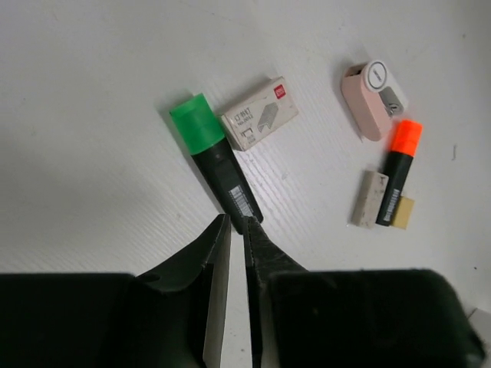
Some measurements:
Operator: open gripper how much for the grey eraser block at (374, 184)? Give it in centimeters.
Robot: The grey eraser block at (374, 184): about 2.2 cm.
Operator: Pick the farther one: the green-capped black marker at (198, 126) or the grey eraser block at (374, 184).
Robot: The grey eraser block, I'd say.
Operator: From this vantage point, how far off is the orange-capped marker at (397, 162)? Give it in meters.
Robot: It's about 0.288 m away.
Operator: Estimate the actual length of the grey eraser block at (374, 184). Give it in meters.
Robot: I make the grey eraser block at (374, 184) about 0.052 m.
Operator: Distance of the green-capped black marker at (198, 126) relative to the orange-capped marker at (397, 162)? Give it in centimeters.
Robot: Close to 20.2 cm.
